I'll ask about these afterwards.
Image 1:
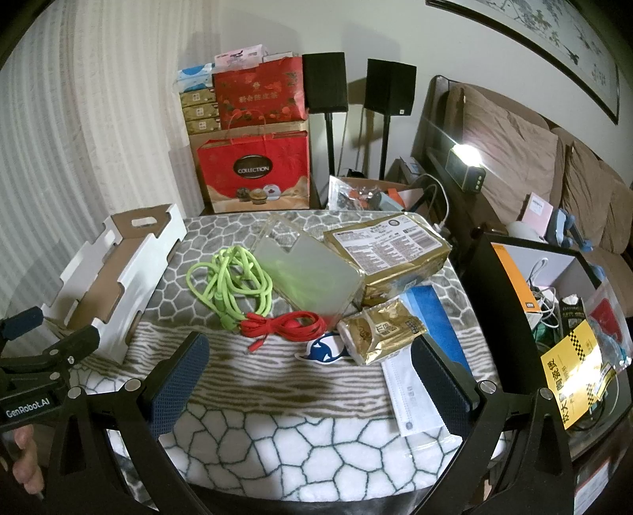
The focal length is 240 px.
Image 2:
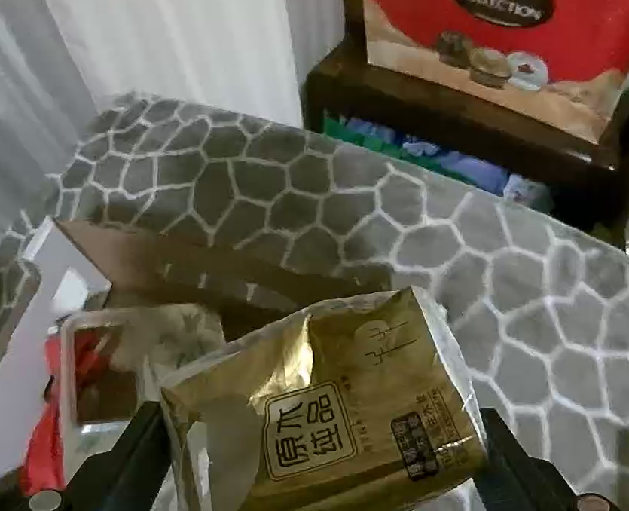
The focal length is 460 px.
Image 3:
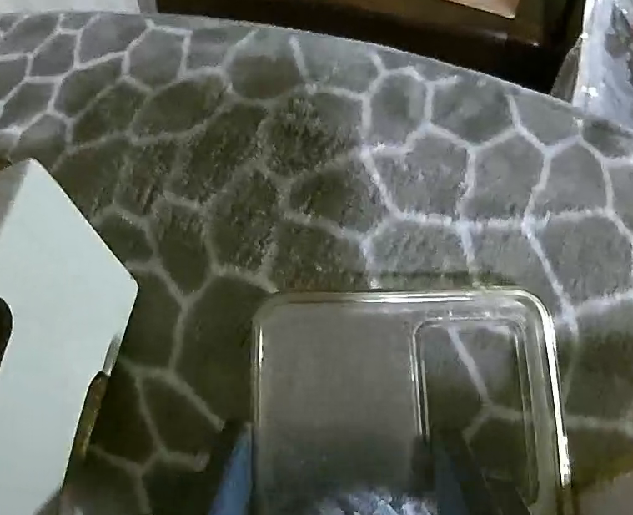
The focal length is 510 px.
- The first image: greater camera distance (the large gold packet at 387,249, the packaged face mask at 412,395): the large gold packet
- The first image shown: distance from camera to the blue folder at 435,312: 10.1 in
